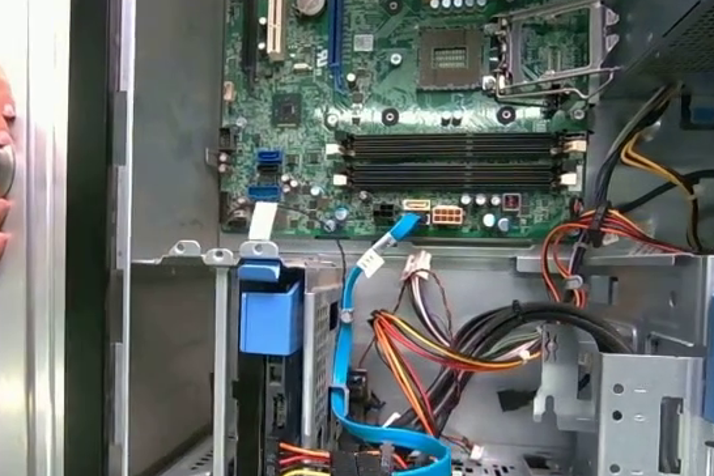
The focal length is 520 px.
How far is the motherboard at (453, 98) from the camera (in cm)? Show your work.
True span ≈ 23.8 cm
Endpoints: (224, 98), (591, 98)
Span in the image = 591 - 224 = 367 px
Depth = focal length * true span / span in the image = 520 * 23.8 / 367 = 33.7 cm
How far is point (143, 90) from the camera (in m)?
0.28
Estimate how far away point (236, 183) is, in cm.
36.8
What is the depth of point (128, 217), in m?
0.22
